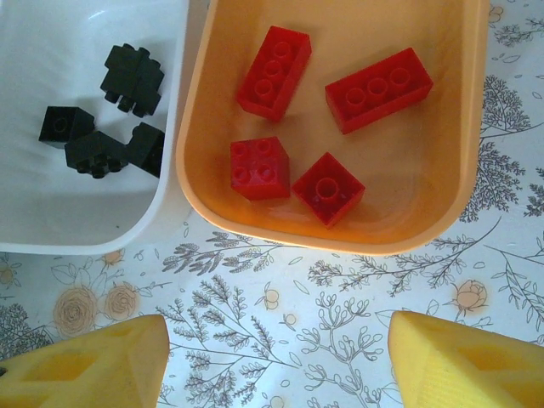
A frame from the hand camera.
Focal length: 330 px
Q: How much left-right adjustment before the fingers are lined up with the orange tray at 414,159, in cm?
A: Something like 9.7 cm to the right.
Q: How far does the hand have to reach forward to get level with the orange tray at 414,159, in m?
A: Roughly 0.151 m.
